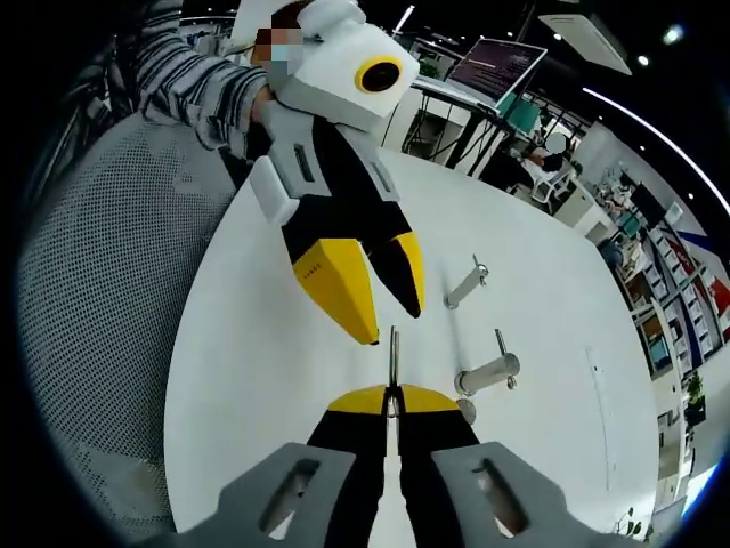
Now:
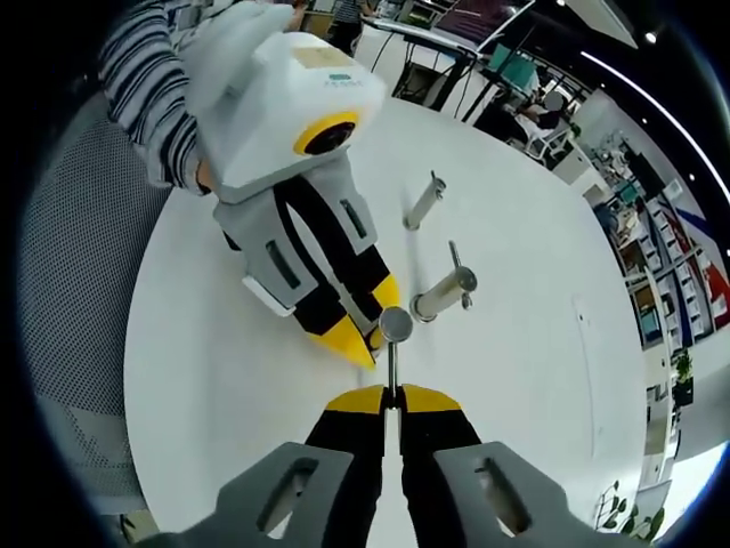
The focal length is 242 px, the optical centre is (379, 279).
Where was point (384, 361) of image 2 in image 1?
hidden
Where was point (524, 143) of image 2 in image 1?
[530, 188]
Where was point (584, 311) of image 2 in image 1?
[598, 361]
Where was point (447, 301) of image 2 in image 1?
[491, 380]
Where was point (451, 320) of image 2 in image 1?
[487, 390]
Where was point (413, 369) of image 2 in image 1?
hidden
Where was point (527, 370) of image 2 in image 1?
[549, 424]
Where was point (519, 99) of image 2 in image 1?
[523, 142]
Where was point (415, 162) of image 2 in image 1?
[447, 234]
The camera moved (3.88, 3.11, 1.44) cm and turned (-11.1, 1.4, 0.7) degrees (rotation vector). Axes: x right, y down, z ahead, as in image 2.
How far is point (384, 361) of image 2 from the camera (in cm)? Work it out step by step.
Same point in image 1: hidden, so can't triangulate
Depth ≈ 17.6 cm
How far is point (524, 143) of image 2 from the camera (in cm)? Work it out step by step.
Same point in image 1: (530, 188)
Lens distortion: too large to triangulate
Depth ≈ 168.9 cm
